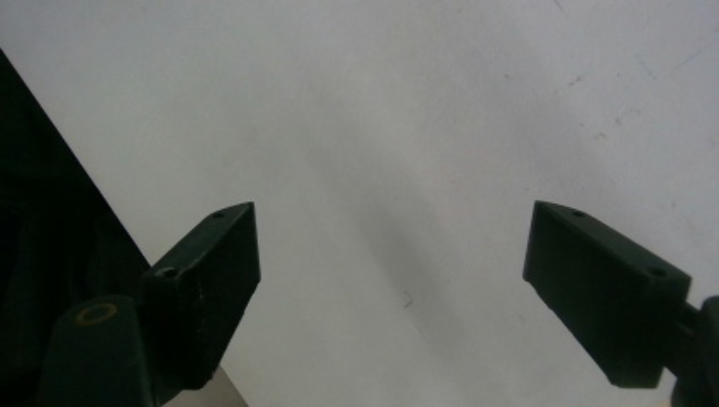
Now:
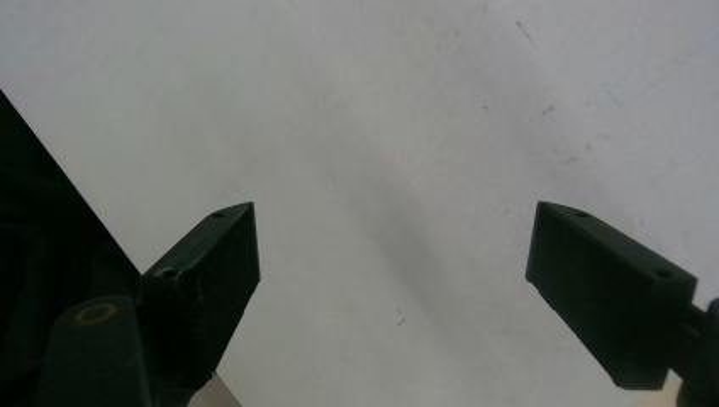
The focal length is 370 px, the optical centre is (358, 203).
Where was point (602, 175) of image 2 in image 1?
[632, 153]
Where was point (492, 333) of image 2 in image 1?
[507, 319]
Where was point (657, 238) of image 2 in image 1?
[690, 222]
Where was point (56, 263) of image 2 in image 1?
[54, 240]
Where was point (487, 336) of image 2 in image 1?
[501, 323]
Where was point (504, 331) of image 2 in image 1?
[520, 318]
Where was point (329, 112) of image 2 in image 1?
[340, 78]
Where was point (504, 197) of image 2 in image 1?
[524, 174]
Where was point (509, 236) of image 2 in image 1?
[529, 216]
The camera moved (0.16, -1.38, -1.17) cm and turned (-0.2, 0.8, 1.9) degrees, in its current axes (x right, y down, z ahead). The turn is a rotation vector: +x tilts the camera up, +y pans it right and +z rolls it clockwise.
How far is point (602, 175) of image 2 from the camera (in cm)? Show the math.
Match in image 1: (632, 153)
Lens distortion: small
Corrected for the turn = (632, 153) rotated by (0.2, -0.8, -1.9) degrees = (622, 143)
Disparity in y = 143 − 175 = -32 px
Pixels from centre = 143 − 203 = -60 px
Depth = (focal length × move down − pixels from centre × move ahead) / disparity = (370 × (-1.38) − (-60) × (-1.17)) / (-32) = (-510.6 − 70.2) / (-32) = -580.8 / (-32) = 18.1 cm
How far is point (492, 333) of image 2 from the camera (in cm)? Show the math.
Match in image 1: (507, 319)
Lens distortion: small
Corrected for the turn = (507, 319) rotated by (0.2, -0.8, -1.9) degrees = (505, 312)
Disparity in y = 312 − 333 = -21 px
Pixels from centre = 312 − 203 = 109 px
Depth = (focal length × move down − pixels from centre × move ahead) / disparity = (370 × (-1.38) − 109 × (-1.17)) / (-21) = (-510.6 − (-127.53)) / (-21) = -383.07 / (-21) = 18.2 cm
